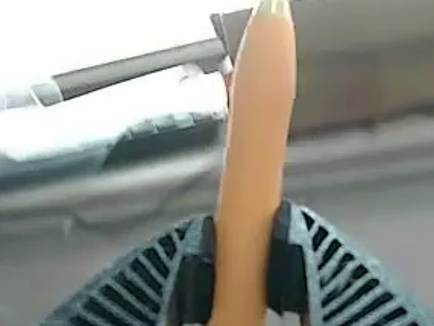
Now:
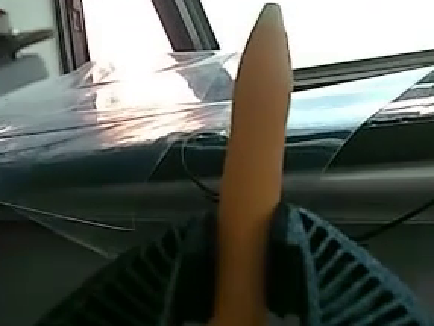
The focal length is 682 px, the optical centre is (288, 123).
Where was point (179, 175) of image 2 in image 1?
out of view
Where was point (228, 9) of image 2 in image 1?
out of view
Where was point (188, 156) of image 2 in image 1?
out of view
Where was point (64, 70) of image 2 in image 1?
out of view
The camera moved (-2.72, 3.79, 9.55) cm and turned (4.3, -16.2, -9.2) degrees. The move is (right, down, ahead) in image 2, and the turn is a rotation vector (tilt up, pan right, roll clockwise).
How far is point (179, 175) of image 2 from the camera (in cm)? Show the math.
Same point in image 1: out of view, so can't triangulate
Depth by eye ≈ 49.8 cm
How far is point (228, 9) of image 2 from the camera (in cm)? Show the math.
Same point in image 1: out of view, so can't triangulate
Depth by eye ≈ 93.6 cm
